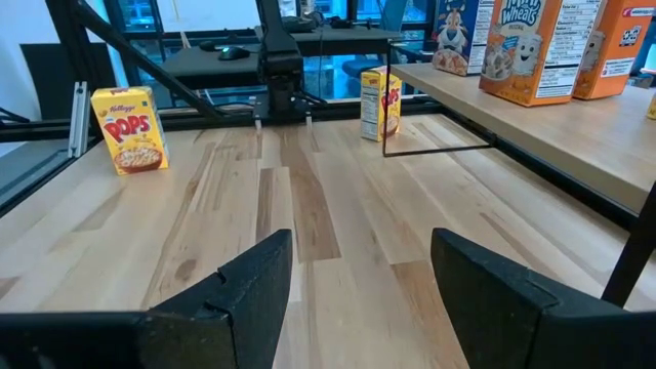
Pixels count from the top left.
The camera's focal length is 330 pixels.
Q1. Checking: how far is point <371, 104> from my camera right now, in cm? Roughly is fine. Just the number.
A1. 60

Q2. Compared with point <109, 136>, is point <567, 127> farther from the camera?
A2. Nope

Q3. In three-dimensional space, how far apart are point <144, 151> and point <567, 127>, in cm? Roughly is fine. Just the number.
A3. 53

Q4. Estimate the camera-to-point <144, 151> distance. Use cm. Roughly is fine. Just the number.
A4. 51

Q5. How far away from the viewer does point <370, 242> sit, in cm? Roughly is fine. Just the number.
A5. 36

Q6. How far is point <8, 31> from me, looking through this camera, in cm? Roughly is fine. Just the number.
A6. 294

